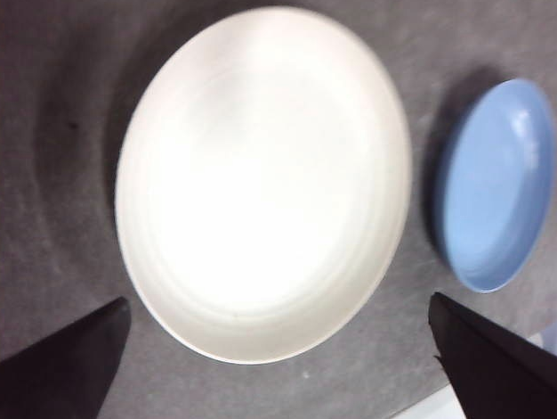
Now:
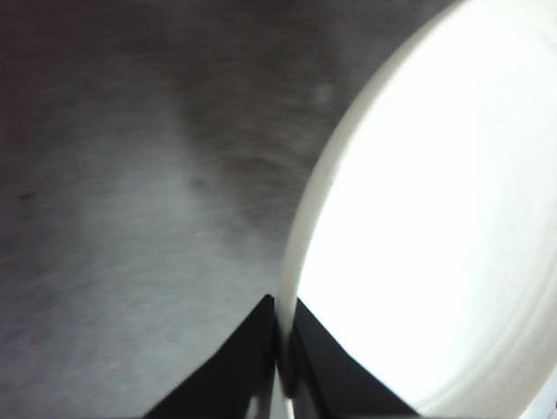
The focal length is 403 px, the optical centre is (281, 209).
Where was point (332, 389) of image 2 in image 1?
on the gripper
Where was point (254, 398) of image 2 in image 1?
on the gripper
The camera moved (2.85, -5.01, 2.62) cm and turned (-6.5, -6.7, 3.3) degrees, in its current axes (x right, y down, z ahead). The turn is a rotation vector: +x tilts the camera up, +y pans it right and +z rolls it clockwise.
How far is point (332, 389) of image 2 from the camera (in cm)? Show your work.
In image 1: it moves with the camera, so can't triangulate
Estimated depth ≈ 7.4 cm
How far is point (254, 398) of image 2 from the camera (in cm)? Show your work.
In image 1: it moves with the camera, so can't triangulate
Estimated depth ≈ 8.4 cm
